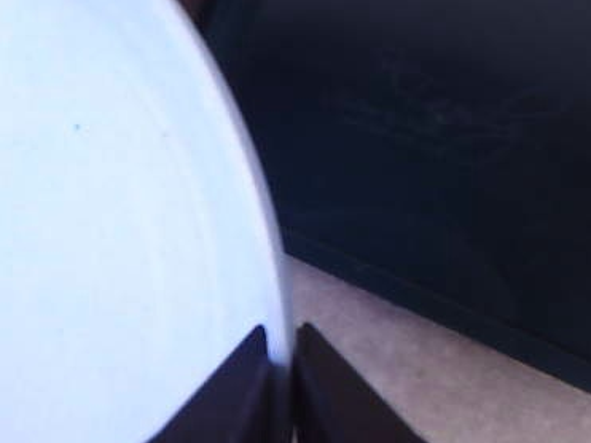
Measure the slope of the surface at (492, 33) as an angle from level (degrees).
1°
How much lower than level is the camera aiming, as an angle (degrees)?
67°
